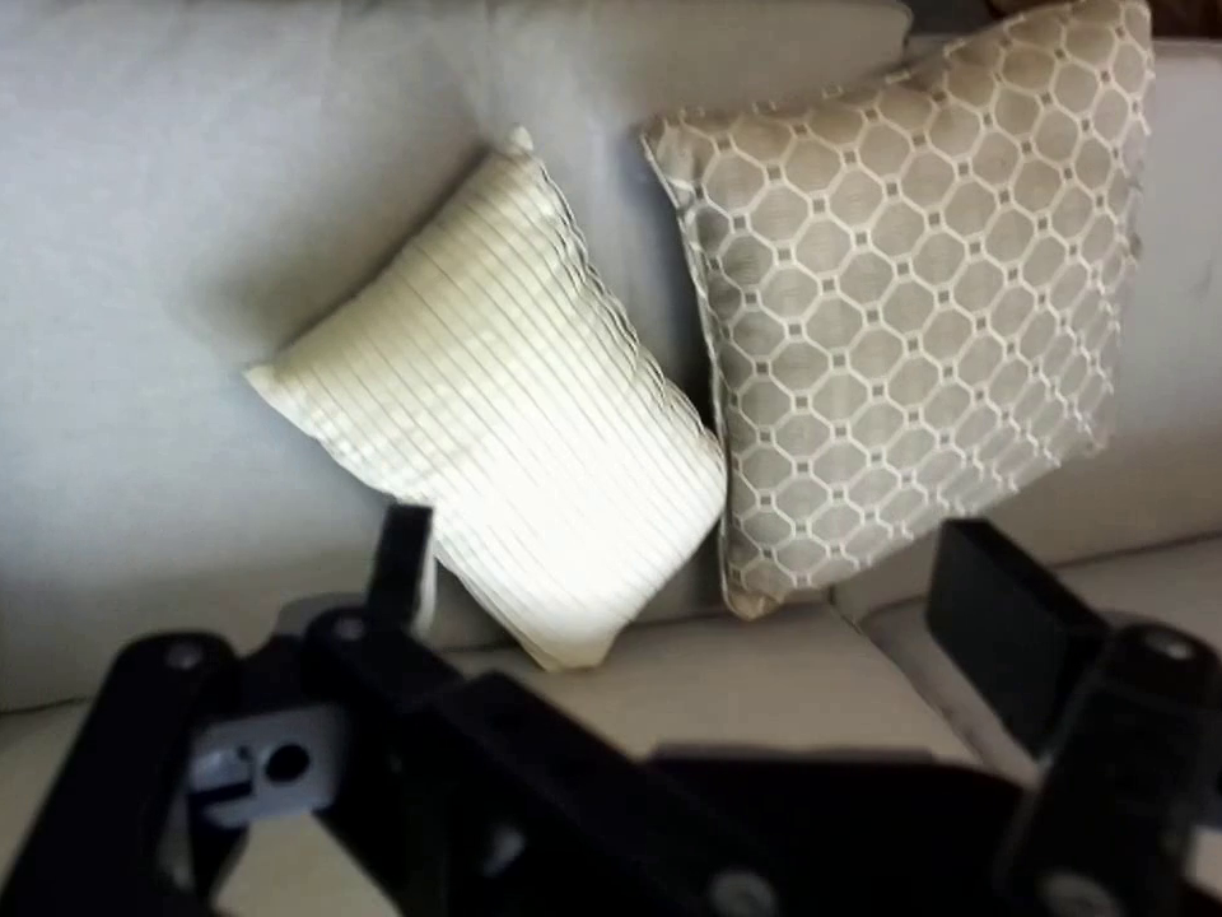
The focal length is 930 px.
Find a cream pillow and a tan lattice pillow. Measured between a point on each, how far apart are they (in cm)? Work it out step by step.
Cream pillow: pixel (535, 422), depth ≈ 73.7 cm
Tan lattice pillow: pixel (918, 292), depth ≈ 77.2 cm
Gap in the image plane ≈ 33.6 cm
Depth gap = 77.2 - 73.7 = 3.5 cm
Straight-line distance = sqrt(gap in the image plane^2 + depth gap^2) = sqrt(33.6^2 + 3.5^2) = 33.8 cm
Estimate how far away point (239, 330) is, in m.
0.756
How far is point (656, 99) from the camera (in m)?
0.818
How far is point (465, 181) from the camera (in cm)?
76.3
